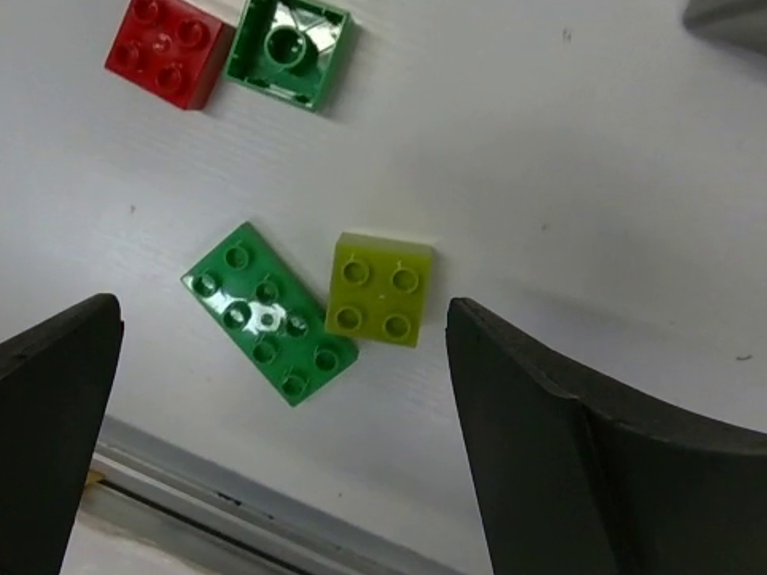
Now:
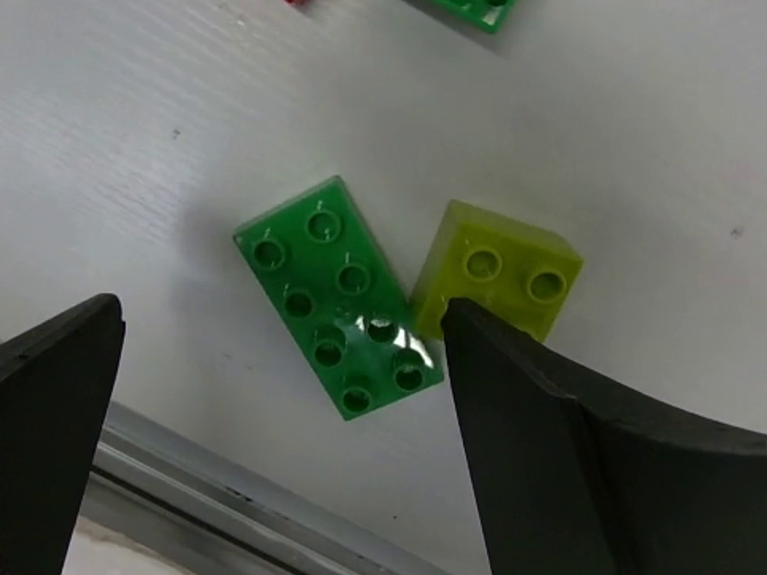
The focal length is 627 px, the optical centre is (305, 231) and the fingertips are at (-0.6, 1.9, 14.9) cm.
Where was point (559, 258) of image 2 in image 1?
[410, 260]
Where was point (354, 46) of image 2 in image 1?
[240, 132]
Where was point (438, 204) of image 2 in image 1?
[330, 235]
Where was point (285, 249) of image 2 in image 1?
[215, 279]
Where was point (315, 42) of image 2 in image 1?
[214, 132]
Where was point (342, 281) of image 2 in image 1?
[259, 294]
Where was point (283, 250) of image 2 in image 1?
[214, 280]
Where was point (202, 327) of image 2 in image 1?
[168, 351]
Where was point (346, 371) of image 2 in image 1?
[282, 366]
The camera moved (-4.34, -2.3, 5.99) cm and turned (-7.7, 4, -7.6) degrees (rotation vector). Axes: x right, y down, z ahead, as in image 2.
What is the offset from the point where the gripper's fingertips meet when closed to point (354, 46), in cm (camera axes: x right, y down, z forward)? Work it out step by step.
Match in image 1: (240, 132)
Lens distortion: small
With the camera's turn undone = (240, 132) rotated by (7.7, -4, 7.6) degrees = (213, 31)
Parallax in x = 213 − 354 = -141 px
Pixels from centre = 213 − 305 = -92 px
Depth = (focal length × move right − pixels from centre × move ahead) ÷ parallax = (627 × (-4.34) − (-92) × 5.99) ÷ (-141) = (-2721.18 − (-551.08)) ÷ (-141) = -2170.1 ÷ (-141) = 15.4 cm
Right of the camera = (x − centre x) × depth ÷ focal length = (354 − 305) × 15.4 ÷ 627 = 1.2 cm
Down from the camera = (y − centre y) × depth ÷ focal length = (46 − 231) × 15.4 ÷ 627 = -4.5 cm
Offset = (right, down, depth) − fingertips = (1.2, -4.5, 15.4) − (-0.6, 1.9, 14.9) = (1.8, -6.4, 0.5) cm
Between the fingers? no
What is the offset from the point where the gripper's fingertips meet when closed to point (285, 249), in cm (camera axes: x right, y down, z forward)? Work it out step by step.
Match in image 1: (215, 279)
Lens distortion: small
With the camera's turn undone = (215, 279) rotated by (7.7, -4, 7.6) degrees = (170, 179)
Parallax in x = 170 − 285 = -115 px
Pixels from centre = 170 − 305 = -135 px
Depth = (focal length × move right − pixels from centre × move ahead) ÷ parallax = (627 × (-4.34) − (-135) × 5.99) ÷ (-115) = (-2721.18 − (-808.65)) ÷ (-115) = -1912.53 ÷ (-115) = 16.6 cm
Right of the camera = (x − centre x) × depth ÷ focal length = (285 − 305) × 16.6 ÷ 627 = -0.5 cm
Down from the camera = (y − centre y) × depth ÷ focal length = (249 − 231) × 16.6 ÷ 627 = 0.5 cm
Offset = (right, down, depth) − fingertips = (-0.5, 0.5, 16.6) − (-0.6, 1.9, 14.9) = (0.1, -1.4, 1.7) cm
Between the fingers? no
